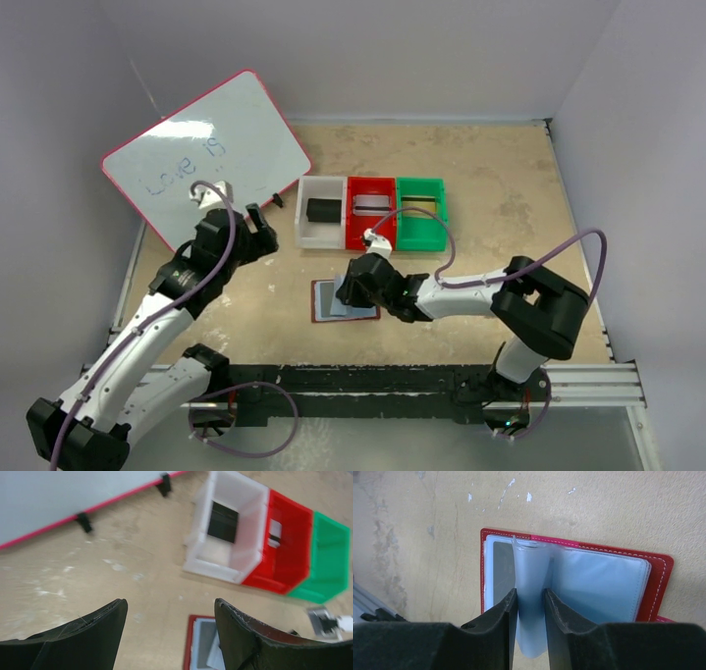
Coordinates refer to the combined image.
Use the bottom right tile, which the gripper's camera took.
Checking: how far is the card holder at pixel (x=660, y=580) from my camera right now?
=> 4.5 inches.
Relative to my fingertips, how far to the side is the card holder at pixel (x=660, y=580)?
=> 3.3 inches to the right.
